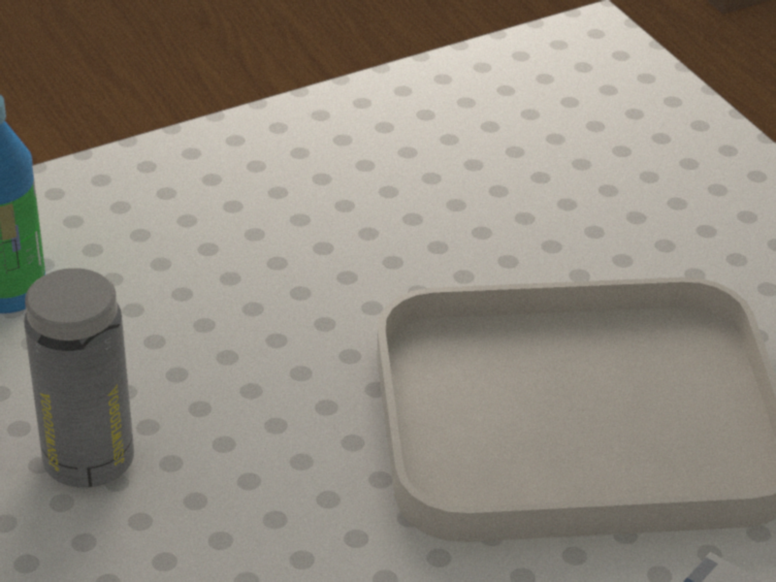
Question: Estimate the camera's range to the jar located at <79, 377>. Roughly is fine.
Answer: about 124 cm

Question: distance pixel <134, 350> and the jar located at <79, 377>
Roughly is fine.
Answer: about 18 cm

Question: At what distance from the camera does pixel <556, 448> appear? Roughly is fine.
Answer: about 135 cm

Question: Could you estimate how far pixel <514, 389> is from the camera? Roughly is fine.
Answer: about 139 cm

Question: Say the depth of pixel <583, 534>. Roughly is fine.
Answer: about 129 cm

